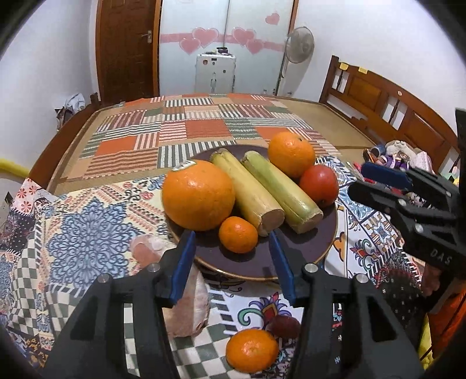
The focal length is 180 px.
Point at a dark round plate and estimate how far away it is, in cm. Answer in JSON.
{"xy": [309, 251], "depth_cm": 15.3}
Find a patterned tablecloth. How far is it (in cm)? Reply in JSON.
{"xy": [87, 233], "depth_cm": 15.4}
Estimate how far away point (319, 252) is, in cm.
14.7
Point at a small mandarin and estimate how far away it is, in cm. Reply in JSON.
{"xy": [238, 234], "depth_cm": 13.8}
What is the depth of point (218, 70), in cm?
137.5
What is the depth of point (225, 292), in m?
0.137
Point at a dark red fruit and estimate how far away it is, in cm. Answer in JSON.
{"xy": [284, 326], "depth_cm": 10.3}
